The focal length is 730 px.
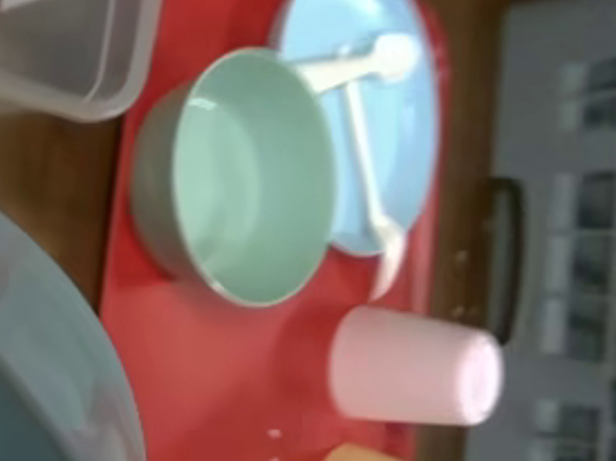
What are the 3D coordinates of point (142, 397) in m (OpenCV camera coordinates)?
(-0.079, 0.080, 0.336)

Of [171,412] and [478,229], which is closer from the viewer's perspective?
[171,412]

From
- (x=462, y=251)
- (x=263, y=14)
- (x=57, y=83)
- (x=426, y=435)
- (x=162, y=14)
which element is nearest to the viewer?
(x=57, y=83)

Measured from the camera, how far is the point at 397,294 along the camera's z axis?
532mm

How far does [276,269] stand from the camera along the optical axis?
0.37m

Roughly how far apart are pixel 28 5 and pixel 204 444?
0.24 meters

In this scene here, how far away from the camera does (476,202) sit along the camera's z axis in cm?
65.0

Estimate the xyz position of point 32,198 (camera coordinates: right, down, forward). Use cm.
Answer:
(-11.5, -1.4, 28.9)

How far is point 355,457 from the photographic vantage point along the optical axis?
0.46m

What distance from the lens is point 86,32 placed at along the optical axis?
216 mm

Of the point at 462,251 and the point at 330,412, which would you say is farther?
the point at 462,251

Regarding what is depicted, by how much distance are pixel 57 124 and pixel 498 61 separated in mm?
479

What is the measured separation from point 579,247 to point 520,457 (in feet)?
0.58

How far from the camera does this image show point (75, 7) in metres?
0.22

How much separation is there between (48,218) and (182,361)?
10.6cm

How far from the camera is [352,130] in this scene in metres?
0.47

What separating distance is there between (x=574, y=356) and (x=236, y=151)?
0.37 m

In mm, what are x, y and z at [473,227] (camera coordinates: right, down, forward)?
(133, -2, 647)

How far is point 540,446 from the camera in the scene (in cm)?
62.2

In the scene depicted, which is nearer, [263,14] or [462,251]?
[263,14]

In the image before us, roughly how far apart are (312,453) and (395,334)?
0.09 meters

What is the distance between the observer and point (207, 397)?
0.37 meters

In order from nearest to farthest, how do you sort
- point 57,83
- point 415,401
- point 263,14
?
point 57,83
point 263,14
point 415,401
